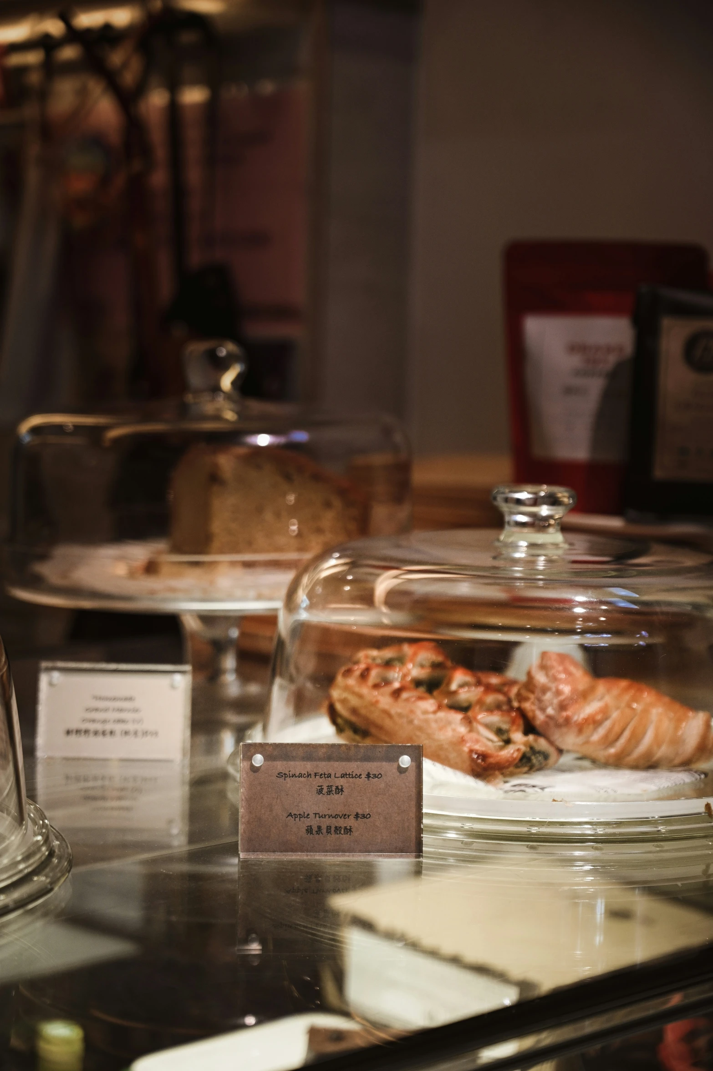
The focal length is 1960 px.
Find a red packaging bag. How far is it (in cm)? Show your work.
Position in the image: (581, 357)
Edge pixels: (558, 483), (601, 243)
Span in the image = √((601 − 558)² + (483 − 243)²) = 244 px
Physical span ≈ 18.7 cm
Depth = focal length × physical span ÷ span in the image = 1960 × 18.7 ÷ 244 = 150.2 cm
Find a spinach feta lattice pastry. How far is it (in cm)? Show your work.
Position in the image: (436, 711)
Edge pixels: (335, 677), (558, 752)
Span in the image = √((558 − 335)² + (752 − 677)²) = 235 px
Physical span ≈ 12.2 cm
Depth = focal length × physical span ÷ span in the image = 1960 × 12.2 ÷ 235 = 101.8 cm
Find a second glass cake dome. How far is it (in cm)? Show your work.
Position in the image: (197, 514)
Edge pixels: (7, 550), (409, 472)
Span in the image = √((409 − 7)² + (550 − 472)²) = 409 px
Physical span ≈ 28.8 cm
Depth = focal length × physical span ÷ span in the image = 1960 × 28.8 ÷ 409 = 138.0 cm
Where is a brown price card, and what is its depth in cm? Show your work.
Position in the image: (331, 799)
Edge pixels: (241, 799), (421, 801)
Span in the image = √((421 − 241)² + (801 − 799)²) = 180 px
Physical span ≈ 8.7 cm
Depth = focal length × physical span ÷ span in the image = 1960 × 8.7 ÷ 180 = 94.7 cm
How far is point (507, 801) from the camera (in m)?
0.972
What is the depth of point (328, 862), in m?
0.941
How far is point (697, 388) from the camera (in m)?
1.391
